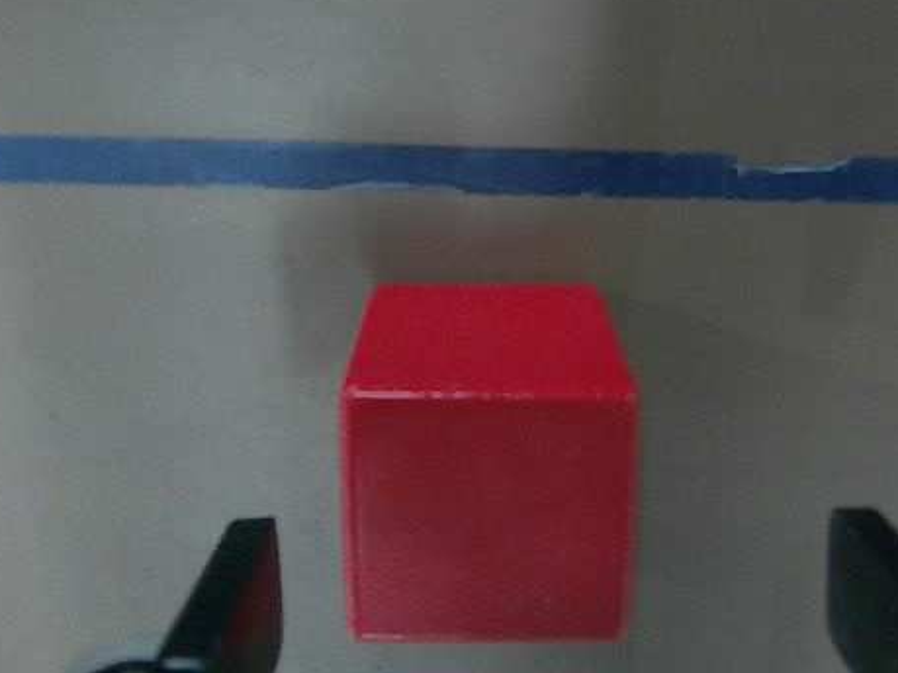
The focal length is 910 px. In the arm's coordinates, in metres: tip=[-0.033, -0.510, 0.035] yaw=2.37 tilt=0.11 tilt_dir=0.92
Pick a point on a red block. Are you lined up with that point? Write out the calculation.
Red block: pixel (486, 396)
Spot straight below the gripper: (547, 534)
Error right in the image ≈ -0.011 m
Error up in the image ≈ 0.028 m
Image right, in the arm's axes = (cos(yaw), sin(yaw)) = (cos(2.37), sin(2.37)) = (-0.717, 0.697)
Image up, in the arm's axes = (-sin(yaw), cos(yaw)) = (-0.697, -0.717)
Move = error right × image right + error up × image up = -0.011 × (-0.717, 0.697) + 0.028 × (-0.697, -0.717) = (-0.012, -0.028) m
New position = tip + move = (-0.033, -0.510) + (-0.012, -0.028) = (-0.045, -0.538) m
Distance to move = √((-0.012)² + (-0.028)²) = 0.030 m
Lined up (within 0.02 m)? 0.030 ≥ 0.02, so no
